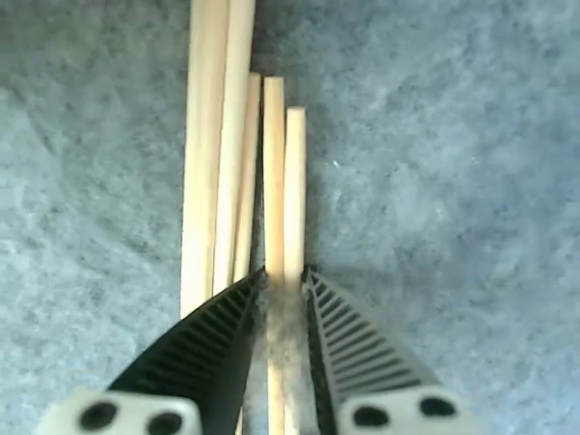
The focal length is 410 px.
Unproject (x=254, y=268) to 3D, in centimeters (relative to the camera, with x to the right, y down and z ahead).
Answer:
(-1.1, 1.6, 12.4)

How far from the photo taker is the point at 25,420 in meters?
0.167

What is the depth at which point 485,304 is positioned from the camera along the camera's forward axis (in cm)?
13.0

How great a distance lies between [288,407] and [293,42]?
120 mm

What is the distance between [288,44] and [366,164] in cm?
3.6

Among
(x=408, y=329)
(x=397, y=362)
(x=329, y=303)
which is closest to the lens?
(x=397, y=362)

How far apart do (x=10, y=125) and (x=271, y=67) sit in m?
0.072

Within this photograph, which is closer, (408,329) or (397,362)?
(397,362)

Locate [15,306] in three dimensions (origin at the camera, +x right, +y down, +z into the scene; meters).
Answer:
(-0.093, 0.030, 0.139)

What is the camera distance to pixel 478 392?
148mm

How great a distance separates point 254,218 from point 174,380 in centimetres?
5.0

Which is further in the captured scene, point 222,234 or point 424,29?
point 222,234

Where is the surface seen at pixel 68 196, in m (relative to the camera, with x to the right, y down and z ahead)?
(-0.064, -0.006, 0.119)

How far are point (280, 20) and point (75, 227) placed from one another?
8.4 cm

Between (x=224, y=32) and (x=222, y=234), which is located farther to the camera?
(x=222, y=234)

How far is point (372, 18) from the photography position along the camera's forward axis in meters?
0.094

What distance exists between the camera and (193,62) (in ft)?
0.318

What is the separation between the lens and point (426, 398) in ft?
0.251

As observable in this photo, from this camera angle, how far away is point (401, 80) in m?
0.100

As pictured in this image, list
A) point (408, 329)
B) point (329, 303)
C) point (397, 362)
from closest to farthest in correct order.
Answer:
point (397, 362)
point (329, 303)
point (408, 329)

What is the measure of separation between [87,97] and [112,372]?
0.101 meters

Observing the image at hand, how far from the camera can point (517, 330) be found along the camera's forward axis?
135 mm

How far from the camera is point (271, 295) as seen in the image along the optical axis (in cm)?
12.4
